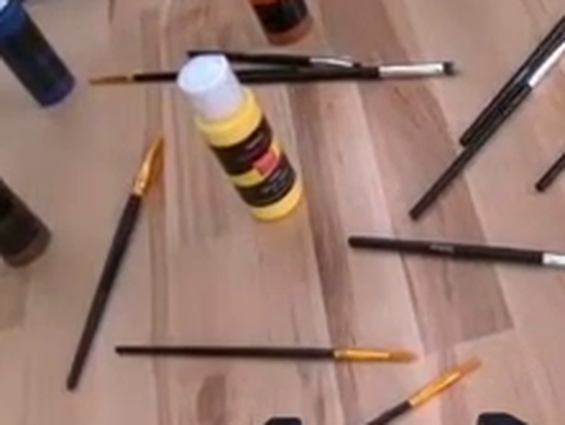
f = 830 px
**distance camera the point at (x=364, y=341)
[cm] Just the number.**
40.2

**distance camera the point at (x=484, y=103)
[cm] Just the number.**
47.2

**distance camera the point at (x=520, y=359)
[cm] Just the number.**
36.6

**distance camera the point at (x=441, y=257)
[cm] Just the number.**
41.8

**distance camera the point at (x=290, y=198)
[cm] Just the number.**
46.9

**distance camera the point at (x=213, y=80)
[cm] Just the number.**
41.2

